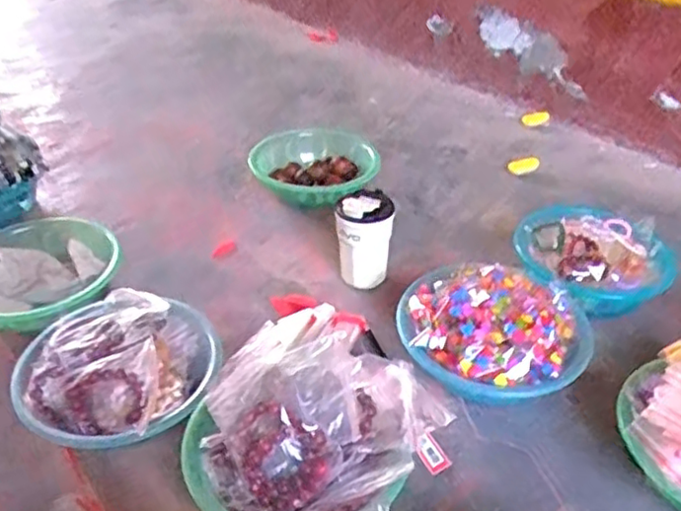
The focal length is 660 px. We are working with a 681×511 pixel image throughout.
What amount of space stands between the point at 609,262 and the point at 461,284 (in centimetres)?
23.8

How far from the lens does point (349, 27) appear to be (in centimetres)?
194.6

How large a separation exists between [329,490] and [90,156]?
0.972m

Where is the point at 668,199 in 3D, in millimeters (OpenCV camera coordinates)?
(635, -108, 1278)

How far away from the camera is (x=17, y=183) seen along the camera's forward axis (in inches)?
48.03

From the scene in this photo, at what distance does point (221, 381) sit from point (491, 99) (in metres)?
1.116

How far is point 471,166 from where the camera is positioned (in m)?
1.347

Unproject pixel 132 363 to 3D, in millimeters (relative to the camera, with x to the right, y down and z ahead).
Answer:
(-240, 125, 764)

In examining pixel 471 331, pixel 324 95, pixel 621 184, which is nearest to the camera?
pixel 471 331

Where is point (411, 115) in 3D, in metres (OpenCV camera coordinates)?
(0.166, -0.329, 1.557)

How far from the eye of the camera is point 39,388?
0.766 metres

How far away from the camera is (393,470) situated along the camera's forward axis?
637 millimetres

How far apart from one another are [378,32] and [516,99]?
53.5 centimetres

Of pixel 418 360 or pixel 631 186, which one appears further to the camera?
pixel 631 186

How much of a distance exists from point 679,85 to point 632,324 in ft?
1.929

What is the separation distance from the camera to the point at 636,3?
50.11 inches

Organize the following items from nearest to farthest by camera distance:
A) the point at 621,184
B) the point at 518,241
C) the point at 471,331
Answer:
the point at 471,331
the point at 518,241
the point at 621,184

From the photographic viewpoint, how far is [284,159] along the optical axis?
4.288ft

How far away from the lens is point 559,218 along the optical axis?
1006mm

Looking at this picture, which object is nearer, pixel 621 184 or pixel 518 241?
pixel 518 241

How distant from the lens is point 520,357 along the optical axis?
0.774 m

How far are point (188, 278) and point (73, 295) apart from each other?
26.0 centimetres

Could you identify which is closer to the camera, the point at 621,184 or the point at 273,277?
the point at 273,277
